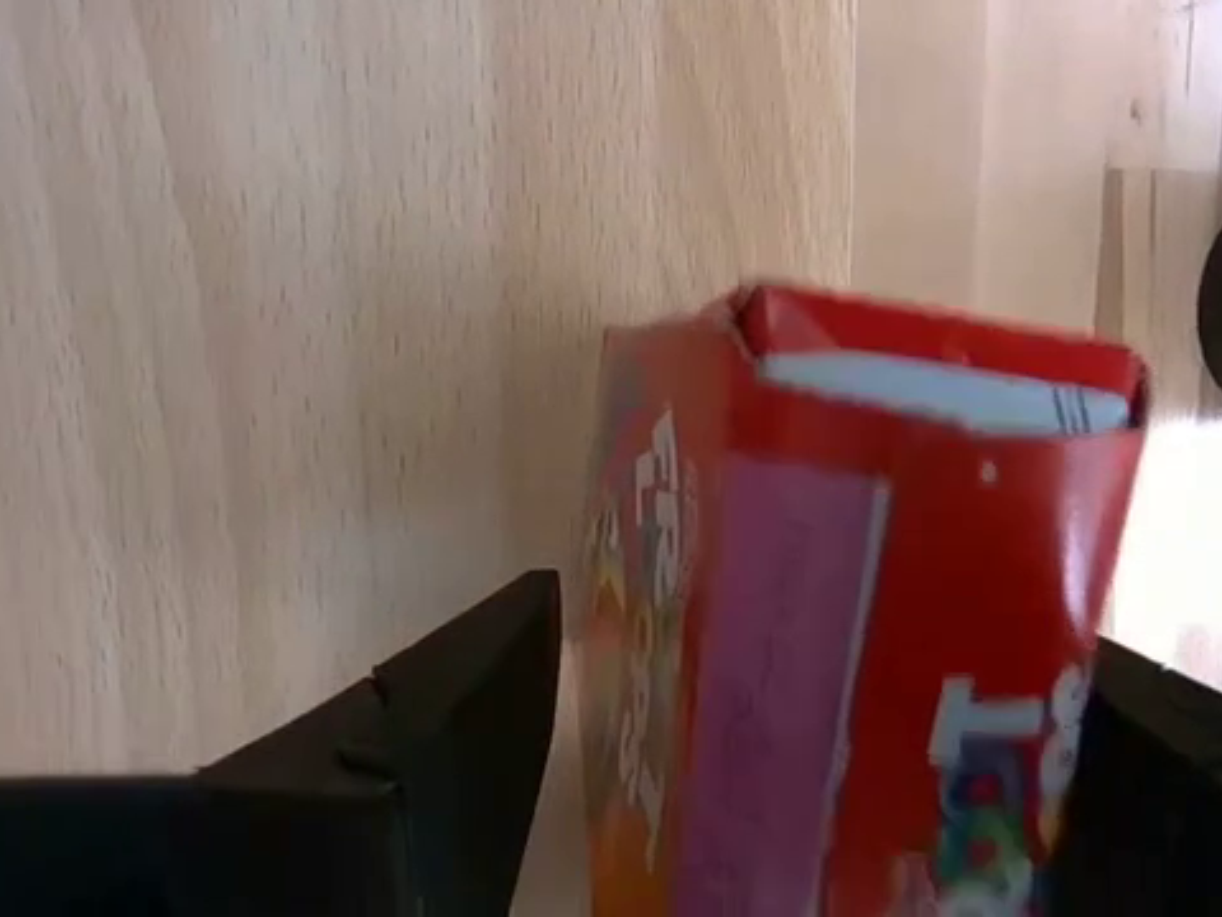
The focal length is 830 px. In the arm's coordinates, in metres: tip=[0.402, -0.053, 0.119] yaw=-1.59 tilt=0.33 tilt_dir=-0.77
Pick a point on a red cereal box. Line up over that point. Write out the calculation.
Red cereal box: pixel (864, 587)
Where the gripper would land: (752, 602)
Gap right in the picture ≈ -0.006 m (measured in the arm's xy plane; from this camera angle, the point appears right of the landing spot)
Gap up in the picture ≈ 0.015 m
Picture right, in the arm's axes = (cos(yaw), sin(yaw)) = (cos(-1.59), sin(-1.59)) = (-0.019, -1.000)
Picture up, in the arm's axes = (-sin(yaw), cos(yaw)) = (1.000, -0.019)
Move = gap right × picture right + gap up × picture up = -0.006 × (-0.019, -1.000) + 0.015 × (1.000, -0.019) = (0.015, 0.006) m
Target = tip + move = (0.402, -0.053) + (0.015, 0.006) = (0.417, -0.047) m
Length of the move = √(0.015² + 0.006²) = 0.016 m
Already lined up (within 0.02 m)? 0.016 < 0.02, so yes
